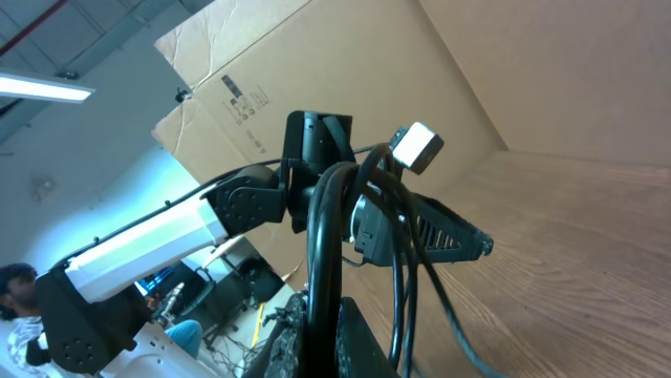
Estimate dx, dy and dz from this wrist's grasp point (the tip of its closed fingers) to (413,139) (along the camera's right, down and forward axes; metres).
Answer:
(0.075, -0.080, 0.222)

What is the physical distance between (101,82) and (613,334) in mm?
3991

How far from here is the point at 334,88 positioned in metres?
0.947

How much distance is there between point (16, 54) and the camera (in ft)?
8.897

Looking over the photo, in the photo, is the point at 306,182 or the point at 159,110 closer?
the point at 306,182

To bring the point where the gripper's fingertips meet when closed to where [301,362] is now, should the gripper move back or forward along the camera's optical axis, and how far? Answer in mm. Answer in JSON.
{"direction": "back", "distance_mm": 35}

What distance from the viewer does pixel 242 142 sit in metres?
0.935

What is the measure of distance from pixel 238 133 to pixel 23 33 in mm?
3026

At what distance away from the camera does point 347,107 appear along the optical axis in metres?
0.960

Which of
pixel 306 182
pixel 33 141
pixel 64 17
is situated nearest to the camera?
pixel 306 182

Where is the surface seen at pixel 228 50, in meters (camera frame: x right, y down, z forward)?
(-0.278, -0.360, 0.894)

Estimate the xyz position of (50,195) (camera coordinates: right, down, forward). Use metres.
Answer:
(-2.834, 0.082, 3.379)

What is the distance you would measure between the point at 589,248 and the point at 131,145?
379.6 centimetres

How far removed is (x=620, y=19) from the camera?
47.3cm

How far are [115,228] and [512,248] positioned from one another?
3905mm

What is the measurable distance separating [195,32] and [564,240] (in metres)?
0.944

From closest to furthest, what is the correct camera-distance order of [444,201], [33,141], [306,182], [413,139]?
[413,139] < [306,182] < [444,201] < [33,141]

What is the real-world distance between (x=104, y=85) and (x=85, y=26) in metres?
0.600

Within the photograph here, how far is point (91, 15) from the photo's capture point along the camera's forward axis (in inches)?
108.83

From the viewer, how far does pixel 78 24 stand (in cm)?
276.1

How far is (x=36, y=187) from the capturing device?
3348 mm

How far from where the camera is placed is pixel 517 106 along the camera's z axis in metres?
0.805

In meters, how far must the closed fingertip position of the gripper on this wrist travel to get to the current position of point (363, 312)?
0.756

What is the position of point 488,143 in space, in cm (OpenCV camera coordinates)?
(46.6, -13.3, 102.1)

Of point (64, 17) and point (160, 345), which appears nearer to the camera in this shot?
point (160, 345)

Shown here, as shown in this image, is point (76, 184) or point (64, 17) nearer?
point (64, 17)

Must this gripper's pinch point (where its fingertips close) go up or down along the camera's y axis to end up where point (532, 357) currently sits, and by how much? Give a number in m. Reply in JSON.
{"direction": "down", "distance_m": 0.194}
